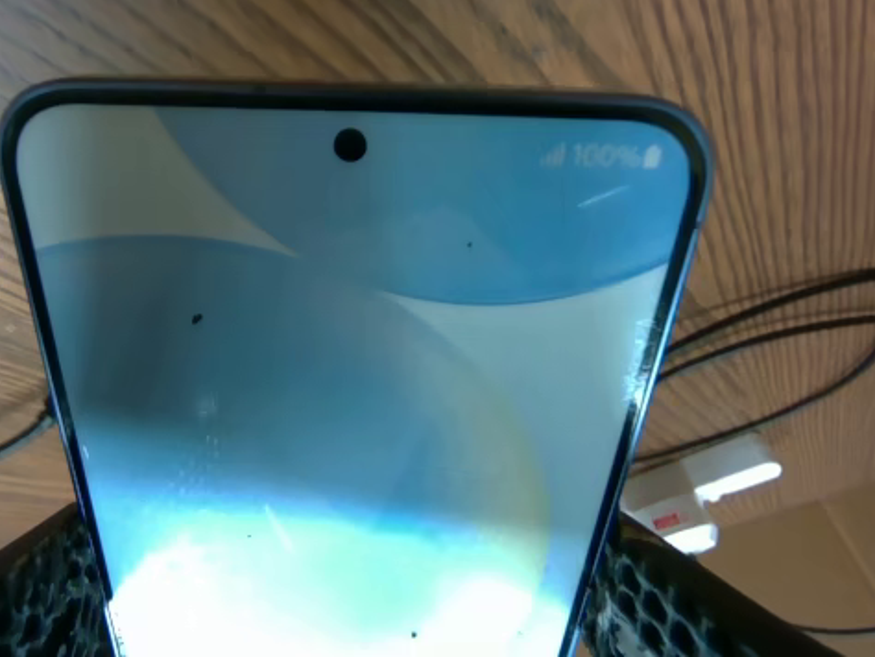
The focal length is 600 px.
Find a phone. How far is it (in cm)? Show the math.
Location: (357, 272)
Opposite edges: (46, 366), (654, 376)
Span in pixels = √((654 − 46)² + (376 − 366)²) = 608 px
Physical span ≈ 7.5 cm
Depth = focal length × physical span / span in pixels = 600 × 7.5 / 608 = 7.4 cm
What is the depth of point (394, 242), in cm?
6.8
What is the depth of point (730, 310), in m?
0.267
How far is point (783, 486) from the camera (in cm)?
60.4
